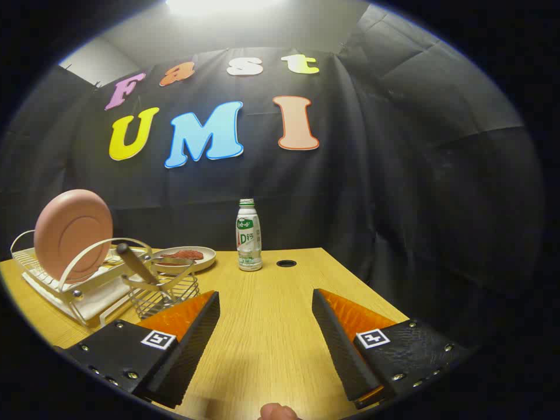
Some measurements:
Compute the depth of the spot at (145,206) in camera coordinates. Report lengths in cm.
66.1 cm or so.

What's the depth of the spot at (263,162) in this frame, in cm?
It's roughly 67.6 cm from the lens.

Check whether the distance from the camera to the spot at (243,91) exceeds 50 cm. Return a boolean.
True

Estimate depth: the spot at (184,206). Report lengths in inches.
Estimated at 26.3 in.

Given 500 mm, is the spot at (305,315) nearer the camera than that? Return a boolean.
True

